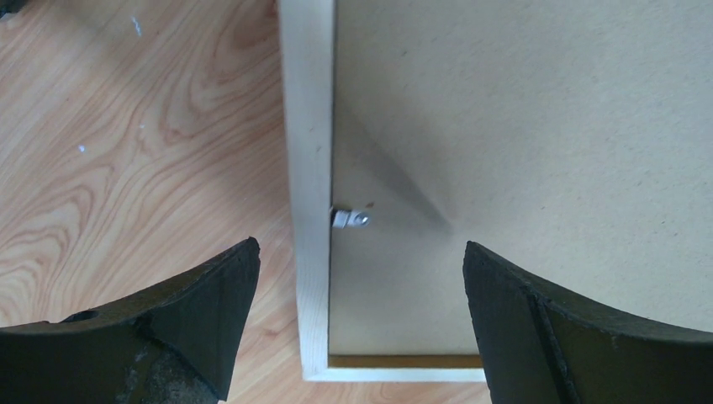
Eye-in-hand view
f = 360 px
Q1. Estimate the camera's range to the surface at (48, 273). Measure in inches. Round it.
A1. Approx. 8 in

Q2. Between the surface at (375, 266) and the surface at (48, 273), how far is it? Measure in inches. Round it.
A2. Approx. 7 in

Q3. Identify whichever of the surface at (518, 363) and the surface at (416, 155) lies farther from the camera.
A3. The surface at (416, 155)

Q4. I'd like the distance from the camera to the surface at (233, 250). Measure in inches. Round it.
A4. Approx. 5 in

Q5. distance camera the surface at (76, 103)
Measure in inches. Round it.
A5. Approx. 6 in

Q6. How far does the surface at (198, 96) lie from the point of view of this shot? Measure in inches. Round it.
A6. Approx. 6 in

